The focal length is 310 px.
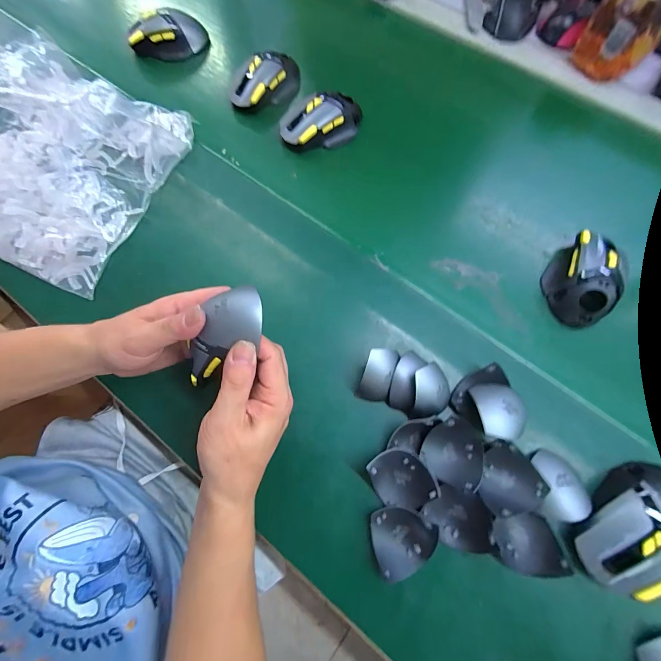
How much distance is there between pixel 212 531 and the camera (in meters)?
0.240

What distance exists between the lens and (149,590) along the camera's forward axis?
0.292 meters

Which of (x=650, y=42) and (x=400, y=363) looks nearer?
(x=400, y=363)

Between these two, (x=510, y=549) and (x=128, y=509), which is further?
(x=128, y=509)

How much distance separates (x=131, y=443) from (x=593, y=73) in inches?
32.84

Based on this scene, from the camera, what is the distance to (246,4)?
0.560 meters

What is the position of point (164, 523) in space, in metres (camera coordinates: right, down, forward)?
(-0.192, 0.223, 0.362)

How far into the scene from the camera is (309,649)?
81.5cm

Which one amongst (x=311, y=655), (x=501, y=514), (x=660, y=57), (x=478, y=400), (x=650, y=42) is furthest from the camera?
(x=311, y=655)

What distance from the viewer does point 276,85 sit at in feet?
1.455

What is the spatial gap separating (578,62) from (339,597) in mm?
747

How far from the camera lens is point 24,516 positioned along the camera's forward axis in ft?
0.898

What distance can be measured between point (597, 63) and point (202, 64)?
0.582 metres

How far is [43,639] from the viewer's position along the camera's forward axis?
0.720ft

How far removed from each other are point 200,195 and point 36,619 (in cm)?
43.9

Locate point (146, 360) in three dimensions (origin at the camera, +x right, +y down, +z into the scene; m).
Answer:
(-0.154, 0.025, 0.261)

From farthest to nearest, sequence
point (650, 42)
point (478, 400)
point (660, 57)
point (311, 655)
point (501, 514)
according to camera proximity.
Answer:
point (311, 655) > point (660, 57) > point (650, 42) > point (478, 400) > point (501, 514)

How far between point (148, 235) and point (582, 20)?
688 mm

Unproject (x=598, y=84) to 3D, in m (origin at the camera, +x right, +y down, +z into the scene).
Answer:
(0.386, -0.354, 0.452)

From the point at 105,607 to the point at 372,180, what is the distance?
0.789 m

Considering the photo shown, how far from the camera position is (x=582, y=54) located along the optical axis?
452 mm

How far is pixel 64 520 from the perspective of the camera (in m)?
0.288
